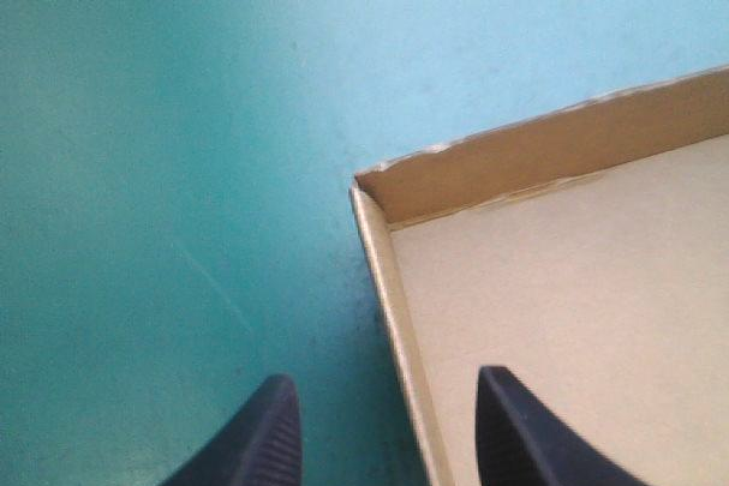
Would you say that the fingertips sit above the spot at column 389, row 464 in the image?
yes

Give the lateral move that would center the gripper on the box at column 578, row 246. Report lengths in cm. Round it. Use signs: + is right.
10

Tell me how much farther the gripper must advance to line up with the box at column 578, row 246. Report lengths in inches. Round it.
7

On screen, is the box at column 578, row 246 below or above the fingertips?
above

